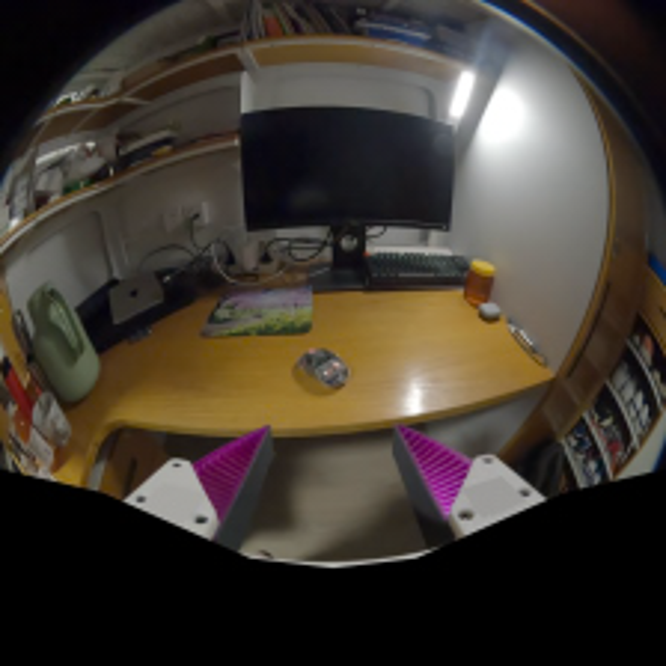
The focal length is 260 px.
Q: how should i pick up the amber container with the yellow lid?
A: grip it gently around the sides of its body and lift it straight up, keeping it upright.
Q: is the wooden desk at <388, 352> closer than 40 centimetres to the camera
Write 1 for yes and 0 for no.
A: 0
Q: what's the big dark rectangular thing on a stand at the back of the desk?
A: a computer monitor
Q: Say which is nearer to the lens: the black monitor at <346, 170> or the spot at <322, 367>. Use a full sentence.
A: Comparing the black monitor at <346, 170> with the spot at <322, 367>, the nearer to the camera is the spot at <322, 367>.
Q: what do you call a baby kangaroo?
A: a joey
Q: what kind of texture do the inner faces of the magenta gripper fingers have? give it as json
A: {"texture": "ridged"}
